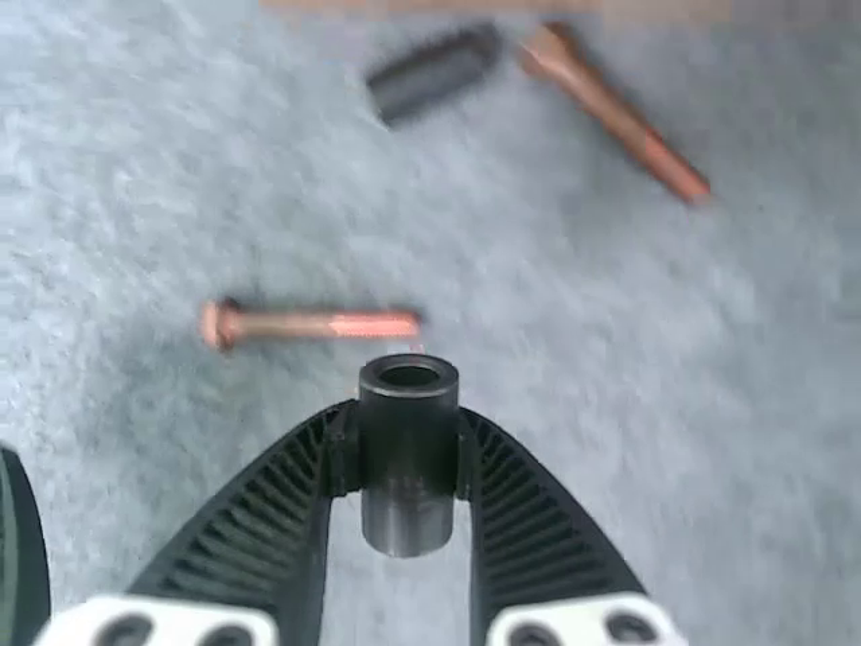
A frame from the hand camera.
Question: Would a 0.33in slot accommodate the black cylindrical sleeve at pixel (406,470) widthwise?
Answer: No

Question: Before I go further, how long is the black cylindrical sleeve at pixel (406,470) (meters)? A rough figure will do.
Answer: 0.04m

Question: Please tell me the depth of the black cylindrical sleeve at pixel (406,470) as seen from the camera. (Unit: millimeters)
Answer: 118mm

